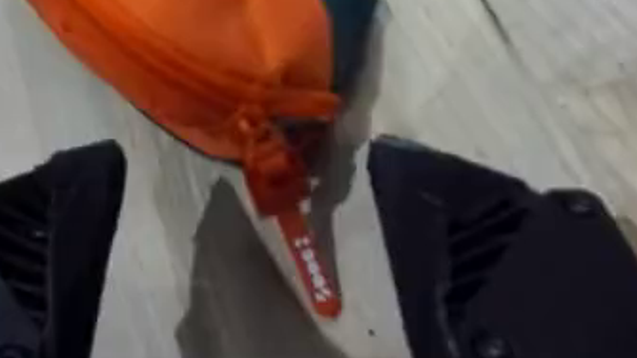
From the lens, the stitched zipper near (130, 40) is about 17 cm away.
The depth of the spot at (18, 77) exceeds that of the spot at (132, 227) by 4 cm.
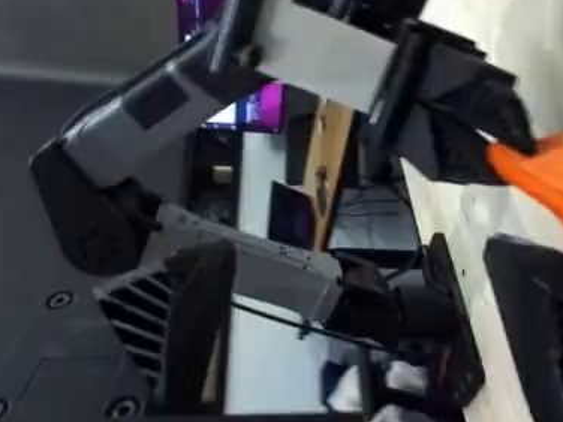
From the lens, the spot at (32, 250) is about 285 cm away.
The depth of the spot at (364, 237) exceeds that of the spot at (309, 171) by 57 cm.
